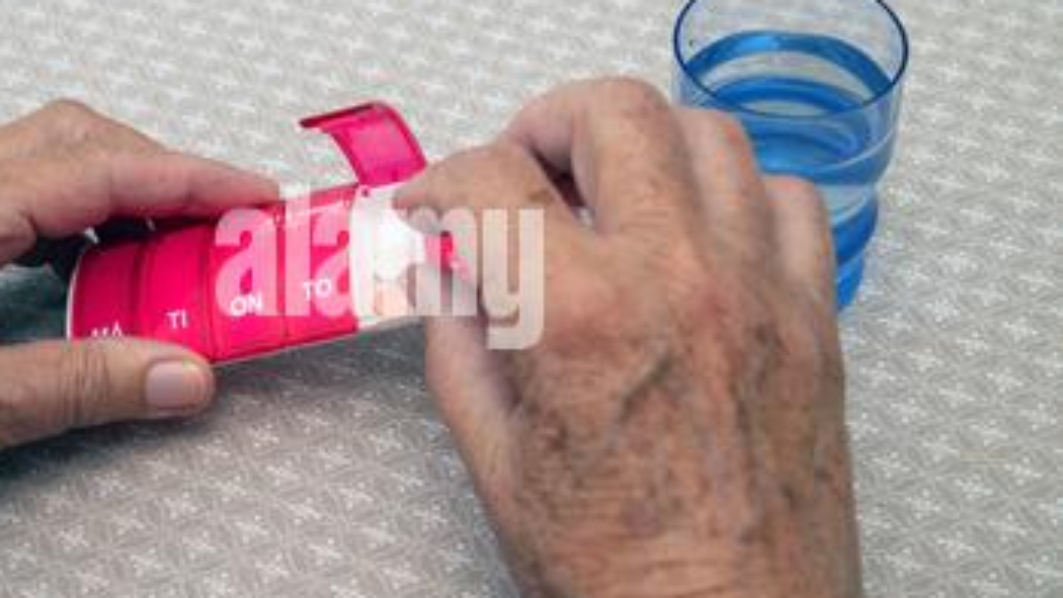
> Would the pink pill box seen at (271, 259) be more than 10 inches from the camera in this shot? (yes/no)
yes
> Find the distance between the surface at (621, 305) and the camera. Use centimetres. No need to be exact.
53 centimetres
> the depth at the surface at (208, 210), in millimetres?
610 millimetres
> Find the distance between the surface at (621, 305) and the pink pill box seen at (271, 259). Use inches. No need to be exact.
4 inches
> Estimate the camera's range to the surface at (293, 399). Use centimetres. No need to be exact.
60 centimetres
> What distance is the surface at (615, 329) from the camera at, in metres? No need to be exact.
0.53 metres
